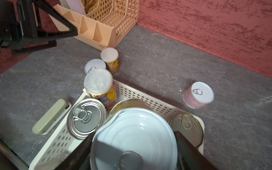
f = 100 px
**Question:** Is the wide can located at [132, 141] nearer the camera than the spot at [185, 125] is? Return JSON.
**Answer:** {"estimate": true}

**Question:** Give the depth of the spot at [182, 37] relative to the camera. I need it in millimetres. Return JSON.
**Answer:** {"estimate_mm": 546}

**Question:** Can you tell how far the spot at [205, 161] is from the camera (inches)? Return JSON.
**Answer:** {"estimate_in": 2.5}

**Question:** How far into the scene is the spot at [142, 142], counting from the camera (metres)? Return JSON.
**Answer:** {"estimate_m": 0.081}

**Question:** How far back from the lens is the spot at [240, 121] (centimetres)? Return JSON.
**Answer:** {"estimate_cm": 35.7}

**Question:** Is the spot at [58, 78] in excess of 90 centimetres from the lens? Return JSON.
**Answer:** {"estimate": false}

